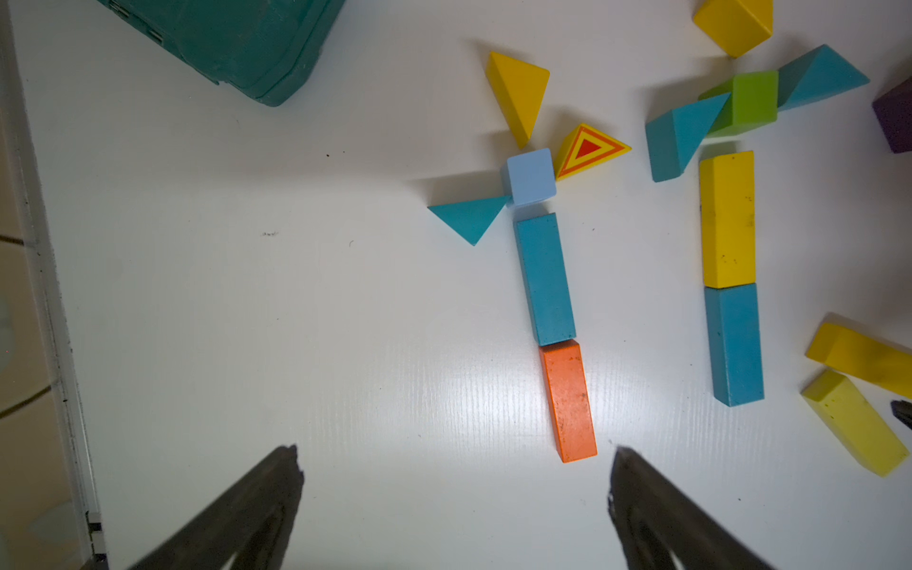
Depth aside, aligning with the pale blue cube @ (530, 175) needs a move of 50 mm right and 53 mm up.
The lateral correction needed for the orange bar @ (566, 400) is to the right.
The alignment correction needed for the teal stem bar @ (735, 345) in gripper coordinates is 216 mm right and 62 mm down.
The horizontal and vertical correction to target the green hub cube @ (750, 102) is 193 mm right and 94 mm up.
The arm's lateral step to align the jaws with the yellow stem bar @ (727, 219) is 200 mm right.
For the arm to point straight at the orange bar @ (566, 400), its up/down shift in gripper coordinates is 100 mm down.
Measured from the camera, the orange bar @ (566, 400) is 248 mm away.
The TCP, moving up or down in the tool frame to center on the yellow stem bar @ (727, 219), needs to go 22 mm up.
